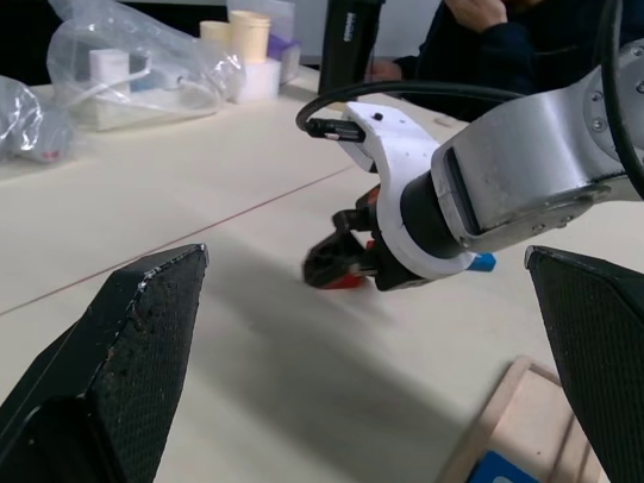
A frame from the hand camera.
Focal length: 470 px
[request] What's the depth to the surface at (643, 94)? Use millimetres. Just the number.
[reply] 171
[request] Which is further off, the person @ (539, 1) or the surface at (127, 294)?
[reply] person @ (539, 1)
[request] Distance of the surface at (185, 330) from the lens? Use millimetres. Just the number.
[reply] 92
